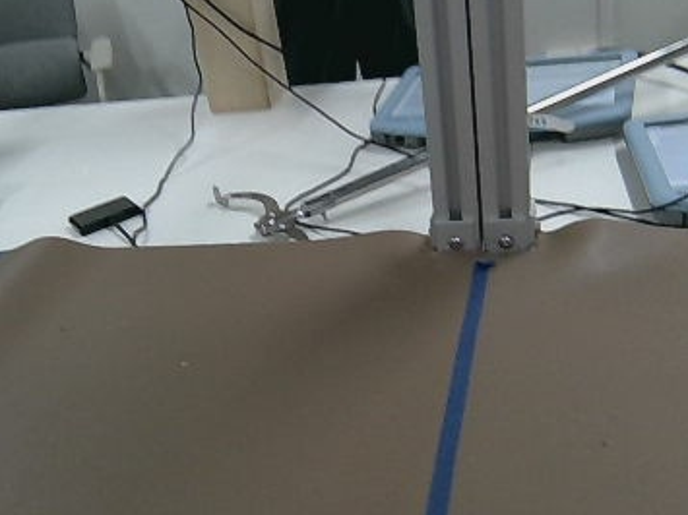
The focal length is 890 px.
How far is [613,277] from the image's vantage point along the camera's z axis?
482 millimetres

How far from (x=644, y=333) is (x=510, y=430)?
0.093 meters

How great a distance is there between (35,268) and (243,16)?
0.521 metres

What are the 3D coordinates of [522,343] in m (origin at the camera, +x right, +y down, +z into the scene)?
(0.089, 0.043, 0.448)

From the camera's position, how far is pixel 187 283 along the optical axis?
53.4 cm

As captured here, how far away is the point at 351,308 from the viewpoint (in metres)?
0.491

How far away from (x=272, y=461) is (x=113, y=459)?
0.256ft

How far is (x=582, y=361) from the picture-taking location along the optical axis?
43.3 centimetres

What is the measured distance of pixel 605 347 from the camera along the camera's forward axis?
0.439m

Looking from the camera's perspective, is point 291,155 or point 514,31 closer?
point 514,31

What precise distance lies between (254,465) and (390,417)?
0.220 ft

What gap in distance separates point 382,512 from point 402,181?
48.7cm

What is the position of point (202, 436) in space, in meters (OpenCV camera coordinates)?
(-0.068, 0.086, 0.423)

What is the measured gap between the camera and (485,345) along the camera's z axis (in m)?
0.452

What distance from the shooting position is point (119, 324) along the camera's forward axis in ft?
1.664

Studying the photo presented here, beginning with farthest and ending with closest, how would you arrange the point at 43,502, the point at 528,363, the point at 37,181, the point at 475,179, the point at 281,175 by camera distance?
1. the point at 37,181
2. the point at 281,175
3. the point at 475,179
4. the point at 528,363
5. the point at 43,502

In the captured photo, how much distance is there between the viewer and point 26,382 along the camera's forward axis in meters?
0.474

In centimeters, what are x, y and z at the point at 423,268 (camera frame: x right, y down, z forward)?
(4.5, 0.6, 51.5)

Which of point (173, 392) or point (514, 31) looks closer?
point (173, 392)

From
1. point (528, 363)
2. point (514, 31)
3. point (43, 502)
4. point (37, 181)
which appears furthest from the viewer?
point (37, 181)

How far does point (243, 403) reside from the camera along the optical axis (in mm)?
438

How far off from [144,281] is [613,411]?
28.3cm

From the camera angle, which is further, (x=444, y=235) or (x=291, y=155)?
(x=291, y=155)
